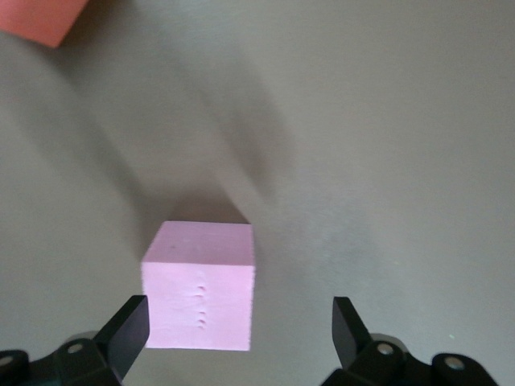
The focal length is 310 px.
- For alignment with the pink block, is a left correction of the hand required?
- yes
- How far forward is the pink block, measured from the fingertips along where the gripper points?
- 15 millimetres
